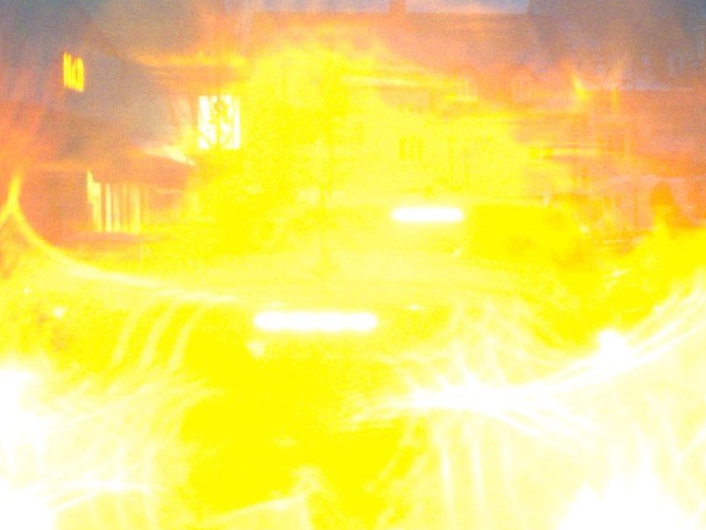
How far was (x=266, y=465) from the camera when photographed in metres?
6.04

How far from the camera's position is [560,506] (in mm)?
6028

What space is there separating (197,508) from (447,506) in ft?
1.60

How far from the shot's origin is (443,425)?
6.07 meters

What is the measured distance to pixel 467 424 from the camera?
19.8 ft

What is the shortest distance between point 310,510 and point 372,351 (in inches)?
21.5

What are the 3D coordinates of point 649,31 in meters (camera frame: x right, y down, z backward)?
(2.33, -1.82, -24.15)

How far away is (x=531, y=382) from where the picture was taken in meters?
6.14

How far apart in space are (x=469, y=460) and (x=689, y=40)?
18.4m

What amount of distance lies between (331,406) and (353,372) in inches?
5.5

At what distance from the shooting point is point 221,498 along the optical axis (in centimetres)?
606

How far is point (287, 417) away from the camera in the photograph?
6.11 m

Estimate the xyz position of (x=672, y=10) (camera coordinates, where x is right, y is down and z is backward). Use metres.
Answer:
(2.50, -1.99, -24.13)

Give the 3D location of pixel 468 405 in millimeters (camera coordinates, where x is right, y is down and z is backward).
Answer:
(228, 275, -6092)

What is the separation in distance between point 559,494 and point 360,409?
43 cm

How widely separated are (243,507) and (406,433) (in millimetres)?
348

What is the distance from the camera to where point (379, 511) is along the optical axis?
6.00 metres

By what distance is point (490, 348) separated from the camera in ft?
21.3
